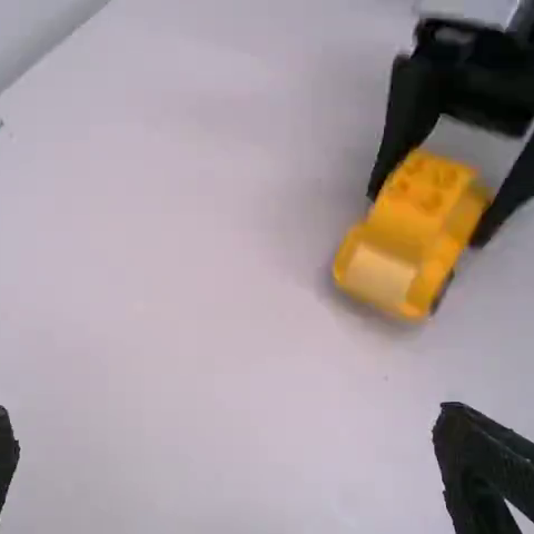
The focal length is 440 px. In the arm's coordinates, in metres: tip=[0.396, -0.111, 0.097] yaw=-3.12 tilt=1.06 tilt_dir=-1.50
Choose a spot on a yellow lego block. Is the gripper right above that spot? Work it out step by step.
Yellow lego block: at (396, 258)
Where the gripper would land: (253, 503)
Error right in the picture ~ 0.076 m
Error up in the picture ~ 0.101 m
Picture right, in the arm's axes = (cos(yaw), sin(yaw)) = (cos(-3.12), sin(-3.12)) = (-1.000, -0.022)
Picture up, in the arm's axes = (-sin(yaw), cos(yaw)) = (0.022, -1.000)
Move = error right * picture right + error up * picture up = 0.076 * (-1.000, -0.022) + 0.101 * (0.022, -1.000) = (-0.074, -0.103) m
Target = tip + move = (0.396, -0.111) + (-0.074, -0.103) = (0.322, -0.214) m
Distance to move = sqrt((-0.074)**2 + (-0.103)**2) = 0.127 m
Lined up (within 0.02 m)? 0.127 >= 0.02, so no
